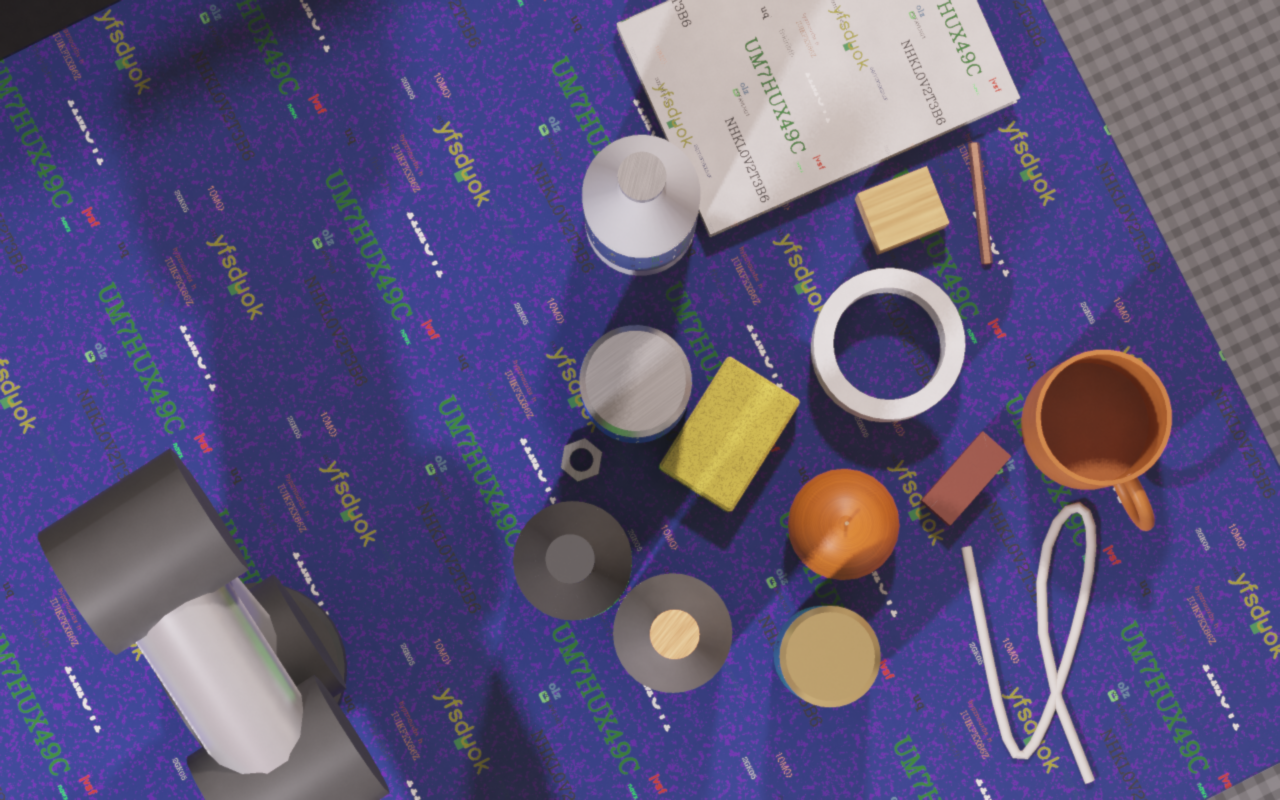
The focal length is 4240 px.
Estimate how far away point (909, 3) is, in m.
2.886
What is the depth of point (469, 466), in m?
2.895
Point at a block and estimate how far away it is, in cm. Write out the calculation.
Pixel: (965, 478)
Edges: (935, 513), (996, 443)
Span in the image = √((996 - 935)² + (513 - 443)²) = 93 px
Actual span ≈ 6.3 cm
Distance from the camera = focal length · actual span / span in the image = 4240 · 6.3 / 93 = 287.2 cm
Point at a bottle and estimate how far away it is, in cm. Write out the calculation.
Pixel: (641, 204)
Edges: (583, 205), (699, 205)
Span in the image = 699 - 583 = 116 px
Actual span ≈ 7.4 cm
Distance from the camera = focal length · actual span / span in the image = 4240 · 7.4 / 116 = 270.5 cm
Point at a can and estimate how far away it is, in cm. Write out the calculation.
Pixel: (827, 655)
Edges: (774, 656), (880, 656)
Span in the image = 880 - 774 = 106 px
Actual span ≈ 6.9 cm
Distance from the camera = focal length · actual span / span in the image = 4240 · 6.9 / 106 = 276.0 cm
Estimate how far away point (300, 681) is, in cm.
274.7
